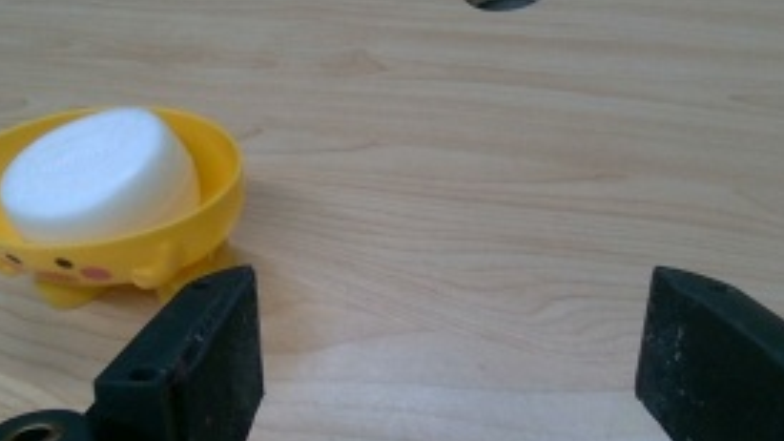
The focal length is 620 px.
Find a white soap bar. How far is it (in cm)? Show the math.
Location: (98, 181)
Endpoints: (6, 209), (183, 150)
Span in the image = sqrt((183 - 6)^2 + (209 - 150)^2) = 187 px
True span ≈ 6.2 cm
Distance = focal length * true span / span in the image = 620 * 6.2 / 187 = 20.6 cm
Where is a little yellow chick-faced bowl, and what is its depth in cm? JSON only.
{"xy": [153, 256], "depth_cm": 21.0}
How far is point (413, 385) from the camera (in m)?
0.22
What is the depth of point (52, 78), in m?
0.39
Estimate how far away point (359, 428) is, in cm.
20.9
